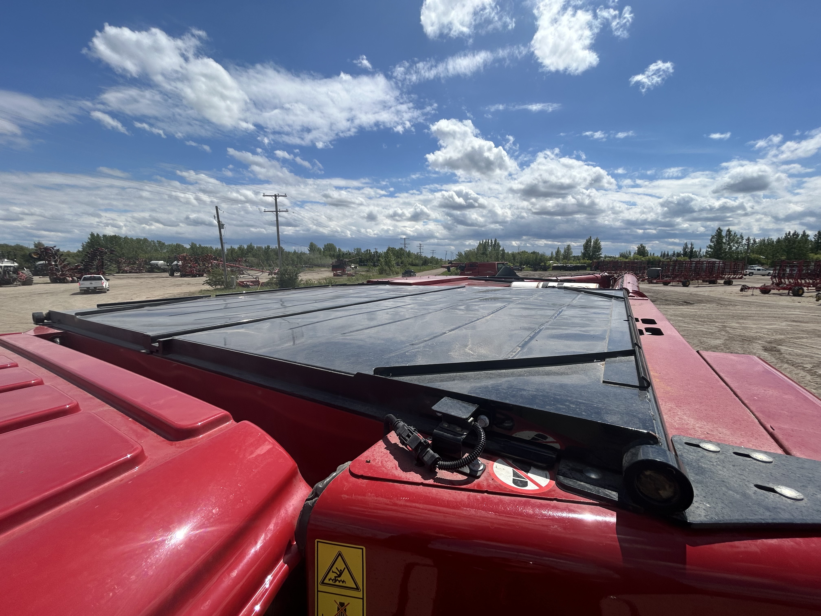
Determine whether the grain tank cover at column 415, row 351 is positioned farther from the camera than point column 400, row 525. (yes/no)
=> Yes.
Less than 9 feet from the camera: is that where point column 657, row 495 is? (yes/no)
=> Yes.
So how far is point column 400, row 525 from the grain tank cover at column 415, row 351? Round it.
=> Approximately 2 feet.
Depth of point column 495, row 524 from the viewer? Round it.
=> Approximately 4 feet.
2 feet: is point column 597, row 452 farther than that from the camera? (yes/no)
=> Yes.
